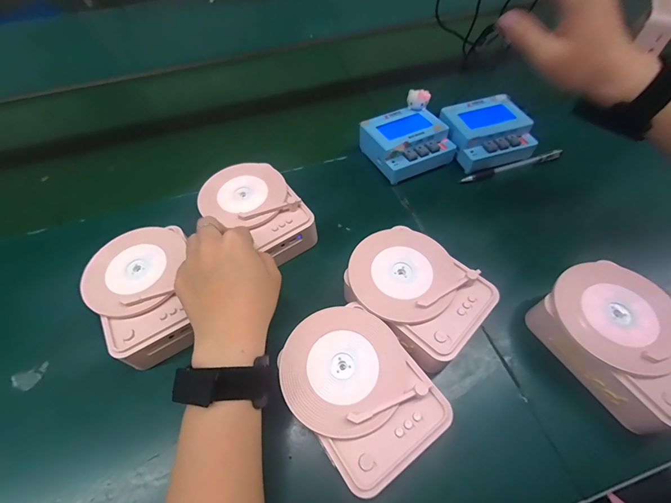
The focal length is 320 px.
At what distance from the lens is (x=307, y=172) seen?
0.461m

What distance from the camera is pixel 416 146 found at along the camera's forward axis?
0.430 meters

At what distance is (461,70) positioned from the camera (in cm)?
63.8

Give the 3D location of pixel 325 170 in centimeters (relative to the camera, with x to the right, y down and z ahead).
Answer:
(-1.4, -11.9, 46.6)

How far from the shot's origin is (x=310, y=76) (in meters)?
0.693

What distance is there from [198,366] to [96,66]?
1151mm

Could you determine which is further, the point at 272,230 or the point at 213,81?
the point at 213,81

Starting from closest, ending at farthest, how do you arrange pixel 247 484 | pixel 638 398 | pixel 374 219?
pixel 247 484
pixel 638 398
pixel 374 219

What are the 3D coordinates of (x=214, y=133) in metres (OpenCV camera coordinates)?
(-0.193, -0.188, 0.510)

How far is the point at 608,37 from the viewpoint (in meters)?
0.252

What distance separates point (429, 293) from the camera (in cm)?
29.2

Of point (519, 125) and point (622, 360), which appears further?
point (519, 125)

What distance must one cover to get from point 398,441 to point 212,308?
6.72 inches

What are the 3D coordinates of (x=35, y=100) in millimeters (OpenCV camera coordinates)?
(-626, -315, 665)

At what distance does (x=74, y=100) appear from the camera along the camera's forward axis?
2.353 ft

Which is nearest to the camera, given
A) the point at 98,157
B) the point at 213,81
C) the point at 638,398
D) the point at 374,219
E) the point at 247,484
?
the point at 247,484

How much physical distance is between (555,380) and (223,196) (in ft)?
1.282

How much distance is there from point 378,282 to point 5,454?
1594 millimetres

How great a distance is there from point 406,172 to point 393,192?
31 mm

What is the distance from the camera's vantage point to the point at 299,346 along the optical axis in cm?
26.9

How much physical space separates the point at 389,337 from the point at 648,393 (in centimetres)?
20.3

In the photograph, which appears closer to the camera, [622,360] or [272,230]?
[622,360]

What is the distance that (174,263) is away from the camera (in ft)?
1.066
